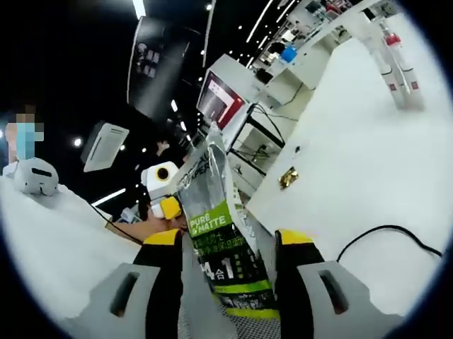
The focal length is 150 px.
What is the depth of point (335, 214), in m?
0.188
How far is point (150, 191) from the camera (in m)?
0.249
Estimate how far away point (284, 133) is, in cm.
208.6
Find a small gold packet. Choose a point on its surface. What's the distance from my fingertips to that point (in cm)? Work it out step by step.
Where the fingertips would meet: pixel (240, 227), depth: about 12.8 cm
Small gold packet: pixel (288, 176), depth: about 38.4 cm
Forward = object depth - fingertip depth = 38.4 - 12.8 = 25.6 cm
Right of the fingertips: about 15.3 cm
Down from the fingertips: about -2.7 cm
Straight-line distance = sqrt(forward^2 + right^2 + down^2) = sqrt(25.6^2 + 15.3^2 + (-2.7)^2) = 29.9 cm
